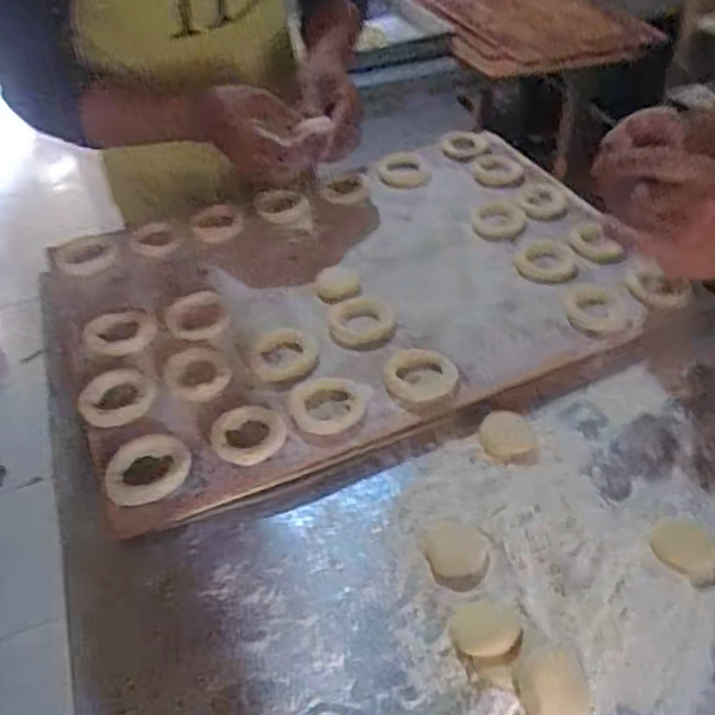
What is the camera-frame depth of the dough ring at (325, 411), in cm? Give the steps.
Opposite edges: (288, 407), (366, 407)
Actual size parallel to the image plane ≈ 6.7 cm
Size in the image = 366 − 288 = 78 px
Focal length ≈ 690 px
Distance from the camera = focal length × actual size / size in the image = 690 × 6.7 / 78 = 59.3 cm
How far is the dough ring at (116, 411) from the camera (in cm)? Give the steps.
Opposite edges: (78, 398), (155, 398)
Actual size parallel to the image plane ≈ 6.8 cm
Size in the image = 155 − 78 = 77 px
Distance from the camera = focal length × actual size / size in the image = 690 × 6.8 / 77 = 60.9 cm
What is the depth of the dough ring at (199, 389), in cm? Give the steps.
Opposite edges: (163, 374), (231, 374)
Actual size parallel to the image plane ≈ 6.2 cm
Size in the image = 231 − 163 = 68 px
Distance from the camera = focal length × actual size / size in the image = 690 × 6.2 / 68 = 62.9 cm
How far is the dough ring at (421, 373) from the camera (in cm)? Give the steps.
Opposite edges: (383, 376), (459, 376)
Actual size parallel to the image plane ≈ 6.8 cm
Size in the image = 459 − 383 = 76 px
Distance from the camera = focal length × actual size / size in the image = 690 × 6.8 / 76 = 61.7 cm
